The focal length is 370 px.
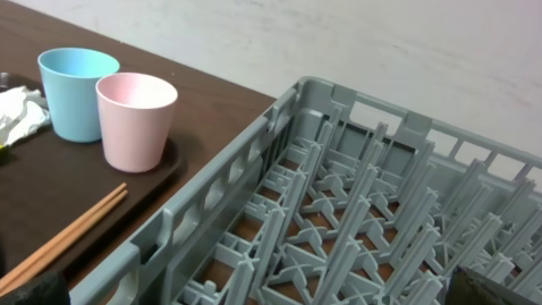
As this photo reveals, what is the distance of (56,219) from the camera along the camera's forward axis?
11.91 inches

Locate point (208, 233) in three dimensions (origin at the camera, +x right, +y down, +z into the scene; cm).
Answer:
(-4.9, 6.2, 28.1)

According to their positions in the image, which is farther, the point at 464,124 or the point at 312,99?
the point at 464,124

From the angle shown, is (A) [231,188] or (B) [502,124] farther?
(B) [502,124]

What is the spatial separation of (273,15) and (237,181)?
36.1 cm

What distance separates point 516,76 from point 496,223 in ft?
0.988

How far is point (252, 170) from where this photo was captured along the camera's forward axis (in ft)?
1.132

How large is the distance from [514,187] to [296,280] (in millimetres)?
311

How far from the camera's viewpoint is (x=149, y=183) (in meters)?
0.367

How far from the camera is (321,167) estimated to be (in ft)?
1.495

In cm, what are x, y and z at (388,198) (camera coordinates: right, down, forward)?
(13.9, 5.6, 44.0)

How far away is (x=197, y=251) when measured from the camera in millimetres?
271

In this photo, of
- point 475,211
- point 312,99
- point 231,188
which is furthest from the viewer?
point 312,99

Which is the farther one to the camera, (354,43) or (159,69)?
(159,69)

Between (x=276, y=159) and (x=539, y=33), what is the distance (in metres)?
0.377

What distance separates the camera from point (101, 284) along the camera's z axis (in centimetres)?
15.9

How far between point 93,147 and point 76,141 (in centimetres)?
1.8

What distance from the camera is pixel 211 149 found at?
1.505ft

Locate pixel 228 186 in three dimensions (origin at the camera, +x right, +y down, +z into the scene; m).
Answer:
(-0.034, 0.028, 0.295)

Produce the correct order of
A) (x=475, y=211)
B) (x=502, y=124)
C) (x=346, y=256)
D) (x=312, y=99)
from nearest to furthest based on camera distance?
(x=346, y=256), (x=475, y=211), (x=312, y=99), (x=502, y=124)

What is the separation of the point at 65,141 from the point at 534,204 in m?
0.536

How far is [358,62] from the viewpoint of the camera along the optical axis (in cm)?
57.1

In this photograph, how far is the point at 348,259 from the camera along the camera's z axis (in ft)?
0.789
